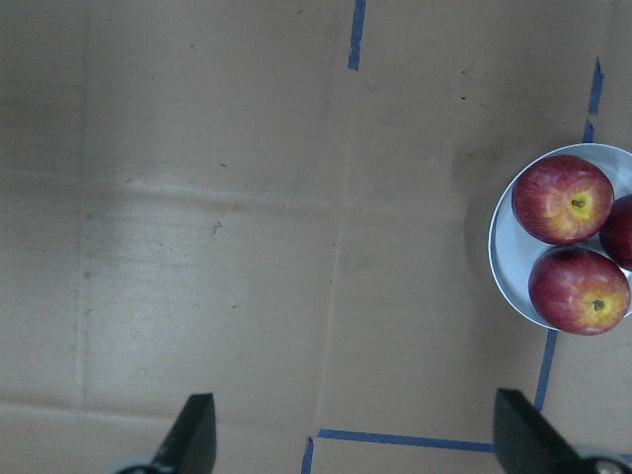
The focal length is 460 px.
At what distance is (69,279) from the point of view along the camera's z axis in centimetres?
45.6

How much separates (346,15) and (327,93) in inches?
2.87

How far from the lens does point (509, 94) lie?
439 millimetres

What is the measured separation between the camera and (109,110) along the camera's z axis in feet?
1.421

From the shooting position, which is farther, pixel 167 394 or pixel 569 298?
pixel 167 394

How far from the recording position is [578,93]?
1.445 ft

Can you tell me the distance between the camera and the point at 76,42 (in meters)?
0.424

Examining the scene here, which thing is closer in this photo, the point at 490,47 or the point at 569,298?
the point at 569,298

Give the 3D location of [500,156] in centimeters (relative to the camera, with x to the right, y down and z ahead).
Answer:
(17.5, -7.6, 44.8)

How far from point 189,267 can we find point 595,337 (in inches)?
16.85

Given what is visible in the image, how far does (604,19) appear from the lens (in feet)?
1.414

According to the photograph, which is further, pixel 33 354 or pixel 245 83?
pixel 33 354

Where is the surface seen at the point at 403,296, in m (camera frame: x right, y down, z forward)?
(0.083, 0.064, 0.467)

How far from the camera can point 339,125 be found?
440 millimetres

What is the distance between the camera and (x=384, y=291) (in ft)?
1.528

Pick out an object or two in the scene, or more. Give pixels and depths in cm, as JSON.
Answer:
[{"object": "plate", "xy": [503, 272], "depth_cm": 45.9}]

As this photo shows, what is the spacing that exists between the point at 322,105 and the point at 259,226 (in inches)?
5.23

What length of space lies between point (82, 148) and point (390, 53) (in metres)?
0.308
